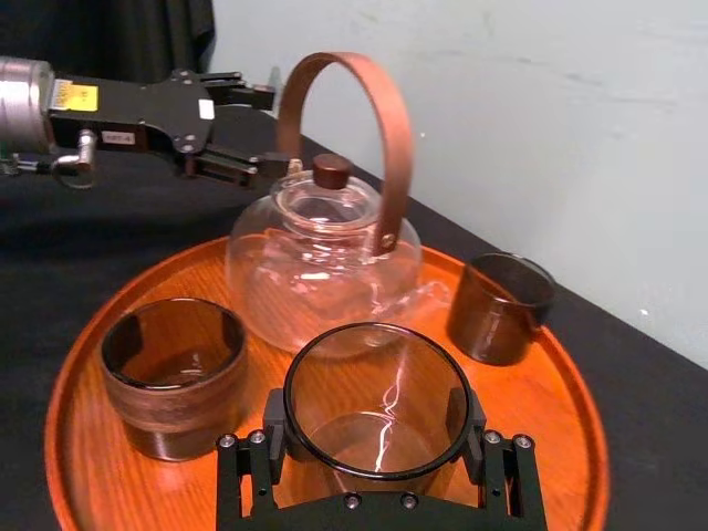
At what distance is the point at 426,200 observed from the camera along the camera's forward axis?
1.851 feet

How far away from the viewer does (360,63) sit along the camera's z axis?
9.38 inches

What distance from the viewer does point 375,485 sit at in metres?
0.144

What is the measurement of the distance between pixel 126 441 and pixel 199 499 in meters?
0.055

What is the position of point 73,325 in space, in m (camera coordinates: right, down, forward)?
(-0.202, 0.038, 0.308)

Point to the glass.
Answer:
(377,403)

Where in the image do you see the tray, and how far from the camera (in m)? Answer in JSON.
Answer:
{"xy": [559, 386], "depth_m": 0.310}

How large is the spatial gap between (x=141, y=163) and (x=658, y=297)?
594 mm

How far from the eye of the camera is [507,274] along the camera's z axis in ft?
1.097

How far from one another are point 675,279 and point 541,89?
210 millimetres

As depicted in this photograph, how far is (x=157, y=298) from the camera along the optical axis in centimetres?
33.6

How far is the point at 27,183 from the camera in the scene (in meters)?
0.473

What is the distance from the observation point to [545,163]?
43.0 centimetres

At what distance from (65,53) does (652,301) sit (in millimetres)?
1056

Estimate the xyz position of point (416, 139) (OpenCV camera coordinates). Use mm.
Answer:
(76, -168, 551)

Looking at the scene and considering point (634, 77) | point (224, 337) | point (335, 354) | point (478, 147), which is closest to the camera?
point (335, 354)

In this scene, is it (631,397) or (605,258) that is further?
(605,258)

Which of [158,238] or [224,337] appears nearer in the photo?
[224,337]

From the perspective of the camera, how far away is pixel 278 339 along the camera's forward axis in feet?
0.949
